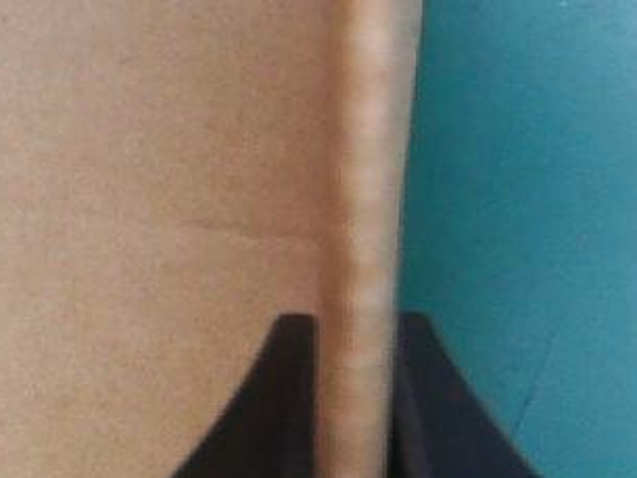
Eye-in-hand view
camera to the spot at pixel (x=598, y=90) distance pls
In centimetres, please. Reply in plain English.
Looks like 19.5 cm.

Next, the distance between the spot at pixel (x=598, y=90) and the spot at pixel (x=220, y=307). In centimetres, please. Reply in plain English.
About 8.2 cm, straight-line.

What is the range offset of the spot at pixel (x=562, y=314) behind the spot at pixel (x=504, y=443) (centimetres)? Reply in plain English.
11.7 cm more distance.

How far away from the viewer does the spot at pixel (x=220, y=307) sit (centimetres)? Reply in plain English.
About 18.9 cm.

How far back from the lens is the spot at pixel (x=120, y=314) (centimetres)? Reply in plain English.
19.2 cm.

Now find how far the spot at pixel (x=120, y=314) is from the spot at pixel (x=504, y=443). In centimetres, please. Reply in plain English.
Roughly 11.1 cm in a straight line.

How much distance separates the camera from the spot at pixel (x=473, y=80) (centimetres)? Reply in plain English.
Looks like 19.9 cm.

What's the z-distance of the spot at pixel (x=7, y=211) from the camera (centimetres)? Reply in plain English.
I'd estimate 18.7 cm.

